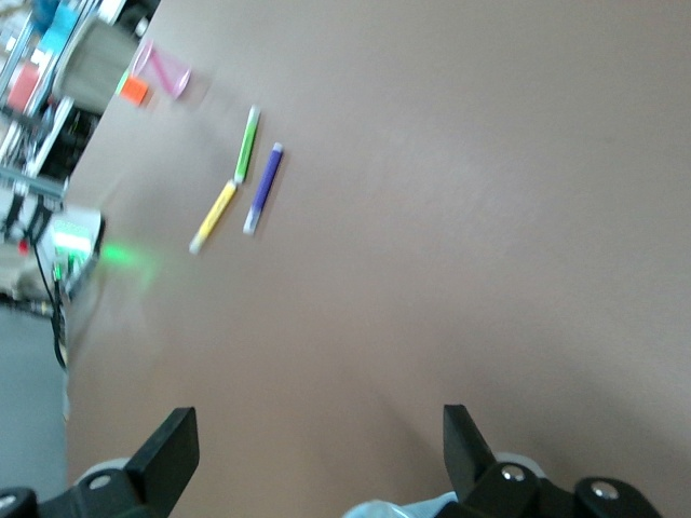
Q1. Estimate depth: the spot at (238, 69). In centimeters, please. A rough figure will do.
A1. Close to 81 centimeters.

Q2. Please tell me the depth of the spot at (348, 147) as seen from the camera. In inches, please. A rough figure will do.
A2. Estimated at 20 inches.

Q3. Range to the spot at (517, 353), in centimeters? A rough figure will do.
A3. The camera is 30 centimeters from the spot at (517, 353).

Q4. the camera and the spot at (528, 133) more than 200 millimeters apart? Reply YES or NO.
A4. YES

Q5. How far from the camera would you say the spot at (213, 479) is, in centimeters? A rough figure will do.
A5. Maybe 48 centimeters.

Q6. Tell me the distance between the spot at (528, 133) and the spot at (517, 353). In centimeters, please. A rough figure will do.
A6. I'd say 18 centimeters.

